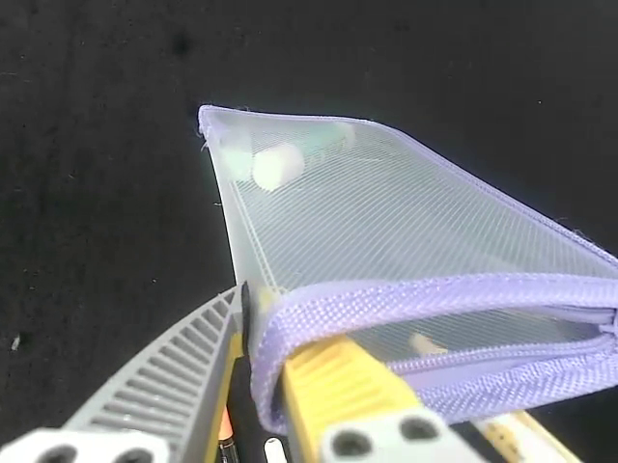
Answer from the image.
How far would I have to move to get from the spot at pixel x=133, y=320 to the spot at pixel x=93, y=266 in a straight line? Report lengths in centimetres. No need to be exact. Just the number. 4
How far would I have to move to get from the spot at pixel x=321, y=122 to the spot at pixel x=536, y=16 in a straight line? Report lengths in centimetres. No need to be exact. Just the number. 17
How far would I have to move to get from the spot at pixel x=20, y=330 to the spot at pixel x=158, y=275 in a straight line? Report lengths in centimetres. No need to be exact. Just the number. 8
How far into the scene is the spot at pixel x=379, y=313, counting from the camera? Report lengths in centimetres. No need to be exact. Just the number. 11
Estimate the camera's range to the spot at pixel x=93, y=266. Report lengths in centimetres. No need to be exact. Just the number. 27
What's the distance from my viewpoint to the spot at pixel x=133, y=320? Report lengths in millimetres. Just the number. 270
